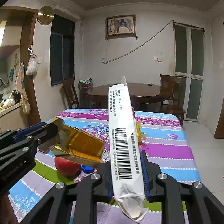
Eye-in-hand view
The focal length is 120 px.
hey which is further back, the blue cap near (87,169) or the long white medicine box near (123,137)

The blue cap.

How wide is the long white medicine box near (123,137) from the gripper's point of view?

I'd put it at 2 cm.

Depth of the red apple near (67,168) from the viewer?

Roughly 27 cm from the viewpoint.

